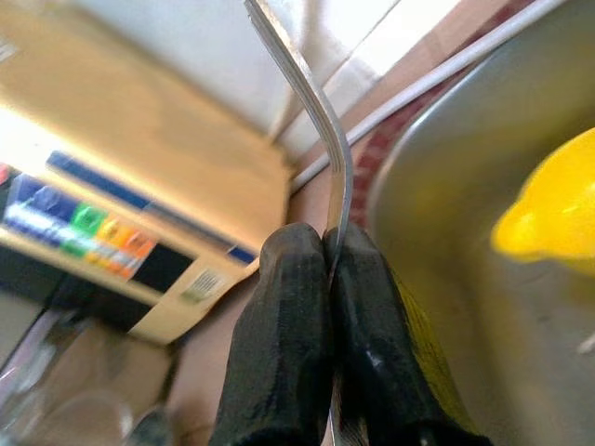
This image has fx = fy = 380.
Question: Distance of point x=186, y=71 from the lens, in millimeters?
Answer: 362

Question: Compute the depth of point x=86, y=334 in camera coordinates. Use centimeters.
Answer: 36.0

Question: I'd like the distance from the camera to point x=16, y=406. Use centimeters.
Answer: 31.5

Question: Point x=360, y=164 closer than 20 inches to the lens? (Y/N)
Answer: Y

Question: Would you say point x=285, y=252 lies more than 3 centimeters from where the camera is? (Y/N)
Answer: Y

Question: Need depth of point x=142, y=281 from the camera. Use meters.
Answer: 0.312

